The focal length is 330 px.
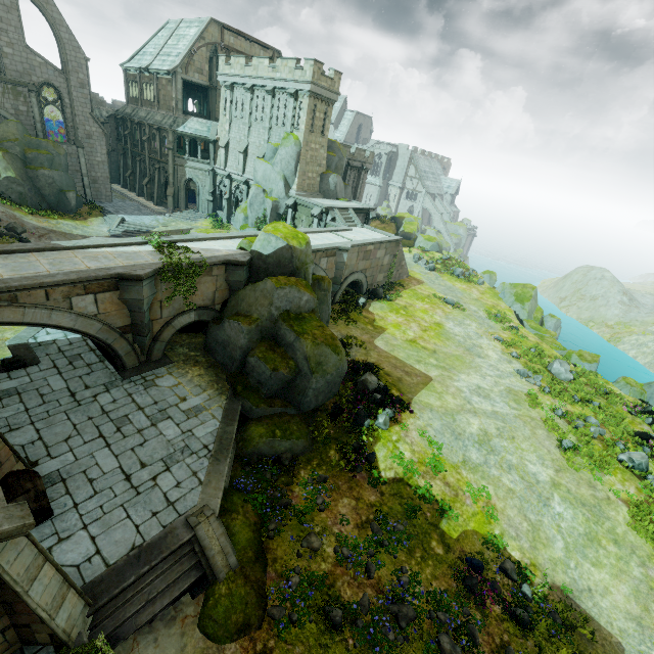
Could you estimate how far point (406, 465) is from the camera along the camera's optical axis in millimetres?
14023

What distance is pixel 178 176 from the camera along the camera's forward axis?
3950cm

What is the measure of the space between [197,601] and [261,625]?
1.93 meters

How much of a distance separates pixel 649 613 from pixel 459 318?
20.6m

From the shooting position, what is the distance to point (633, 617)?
1136 centimetres

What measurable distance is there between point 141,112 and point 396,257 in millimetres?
37481

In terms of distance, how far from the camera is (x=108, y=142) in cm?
5553

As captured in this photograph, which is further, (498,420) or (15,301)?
(498,420)

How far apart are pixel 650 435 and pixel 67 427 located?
28971 millimetres

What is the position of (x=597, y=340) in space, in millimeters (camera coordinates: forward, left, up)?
(53312, -44066, -2249)

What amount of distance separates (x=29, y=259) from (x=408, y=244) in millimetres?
42959

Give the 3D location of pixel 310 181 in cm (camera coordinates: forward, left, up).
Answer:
(3322, 171, 1479)

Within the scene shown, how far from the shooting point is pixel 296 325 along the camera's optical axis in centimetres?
1546

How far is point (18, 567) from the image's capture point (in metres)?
6.19

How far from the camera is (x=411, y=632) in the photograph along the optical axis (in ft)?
31.9

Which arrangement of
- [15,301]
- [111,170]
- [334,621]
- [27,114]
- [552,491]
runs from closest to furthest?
[334,621] → [15,301] → [552,491] → [27,114] → [111,170]

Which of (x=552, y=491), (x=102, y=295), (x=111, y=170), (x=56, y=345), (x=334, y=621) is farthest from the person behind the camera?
(x=111, y=170)

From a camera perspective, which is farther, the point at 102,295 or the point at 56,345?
the point at 56,345

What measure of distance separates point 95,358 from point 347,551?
14163mm

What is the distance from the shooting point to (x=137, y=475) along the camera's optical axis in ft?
36.6

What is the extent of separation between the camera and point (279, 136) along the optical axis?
32250 mm

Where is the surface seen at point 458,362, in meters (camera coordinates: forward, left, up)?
(22.03, -8.85, -2.38)

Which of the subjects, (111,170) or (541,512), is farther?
(111,170)
